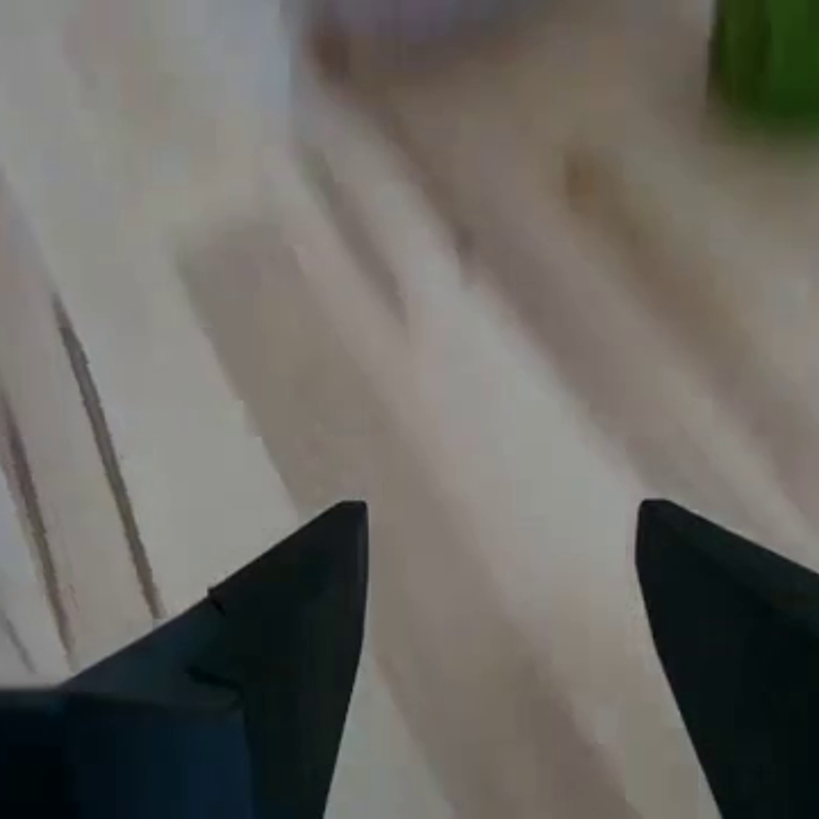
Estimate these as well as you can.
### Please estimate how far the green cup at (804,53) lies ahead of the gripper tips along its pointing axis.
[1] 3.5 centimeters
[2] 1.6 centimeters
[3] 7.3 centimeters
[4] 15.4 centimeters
4

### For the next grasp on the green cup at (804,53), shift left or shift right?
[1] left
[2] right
2

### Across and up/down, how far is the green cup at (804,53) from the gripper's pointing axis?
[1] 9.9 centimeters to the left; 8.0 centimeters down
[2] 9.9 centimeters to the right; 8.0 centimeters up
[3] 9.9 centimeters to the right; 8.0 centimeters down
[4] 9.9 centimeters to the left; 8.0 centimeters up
2

